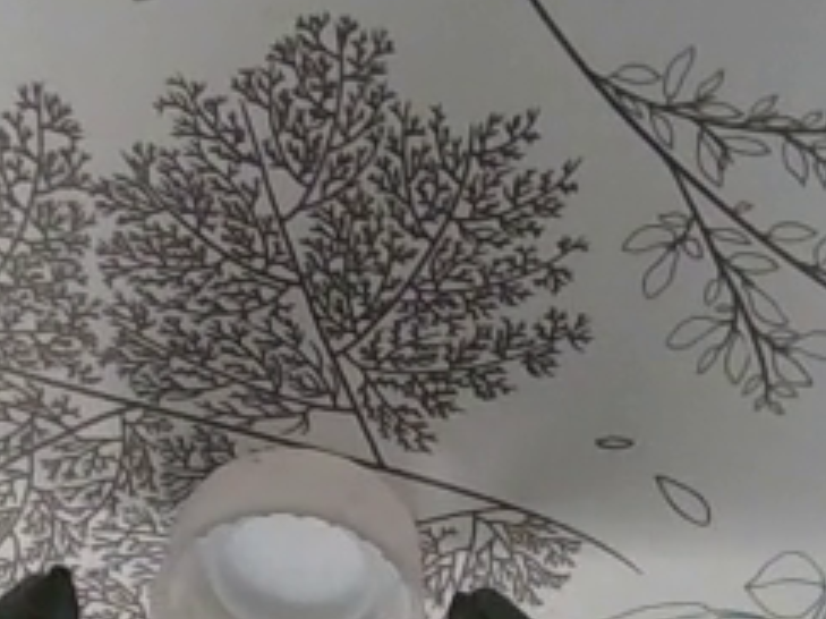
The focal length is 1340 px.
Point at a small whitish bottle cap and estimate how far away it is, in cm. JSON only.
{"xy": [287, 610], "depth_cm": 15.4}
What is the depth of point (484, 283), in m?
0.143
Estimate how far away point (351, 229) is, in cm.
14.1
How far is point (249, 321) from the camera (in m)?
0.148
